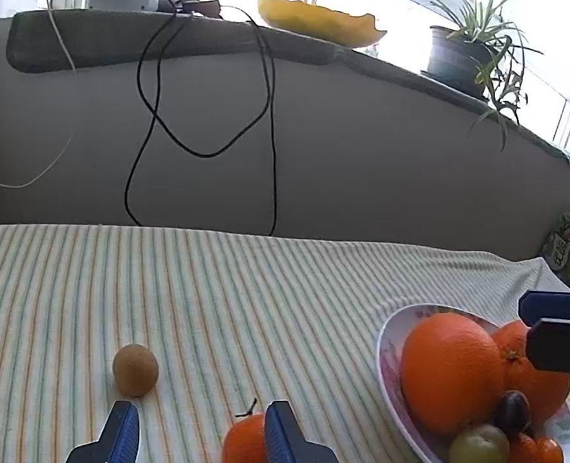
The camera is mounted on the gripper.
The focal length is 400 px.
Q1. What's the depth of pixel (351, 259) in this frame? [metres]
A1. 0.372 m

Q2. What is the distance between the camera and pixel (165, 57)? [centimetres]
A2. 43.0 cm

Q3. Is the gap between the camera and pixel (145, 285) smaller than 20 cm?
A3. No

